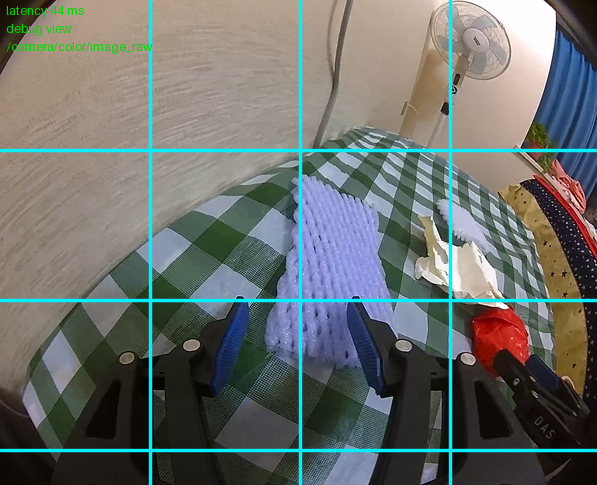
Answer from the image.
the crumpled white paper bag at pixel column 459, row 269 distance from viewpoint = 0.192 metres
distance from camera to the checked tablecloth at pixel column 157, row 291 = 0.119 metres
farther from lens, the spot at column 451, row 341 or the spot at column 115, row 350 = the spot at column 451, row 341
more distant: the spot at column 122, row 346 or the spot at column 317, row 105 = the spot at column 317, row 105
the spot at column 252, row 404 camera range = 0.091 metres
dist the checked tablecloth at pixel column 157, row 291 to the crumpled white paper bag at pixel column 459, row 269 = 0.260 metres
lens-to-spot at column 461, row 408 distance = 0.042 metres
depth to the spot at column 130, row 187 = 0.113 metres
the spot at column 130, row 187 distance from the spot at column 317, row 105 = 0.245 metres
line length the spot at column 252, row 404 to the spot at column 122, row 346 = 0.079 metres
